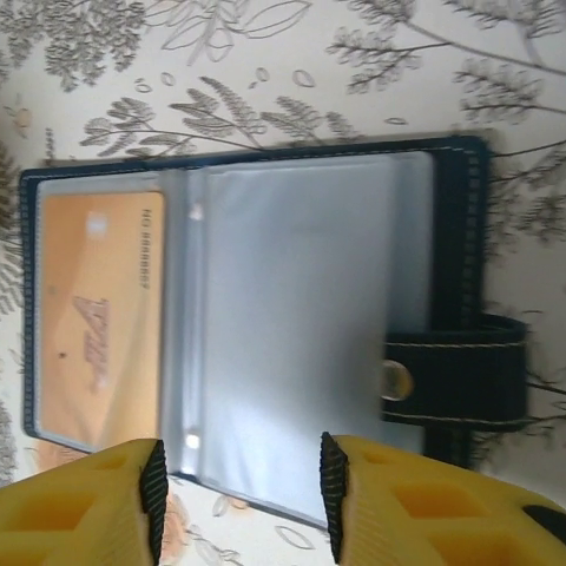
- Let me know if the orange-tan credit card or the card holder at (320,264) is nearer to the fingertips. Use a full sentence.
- Of the two candidates, the orange-tan credit card and the card holder at (320,264), the one nearest the TCP is the card holder.
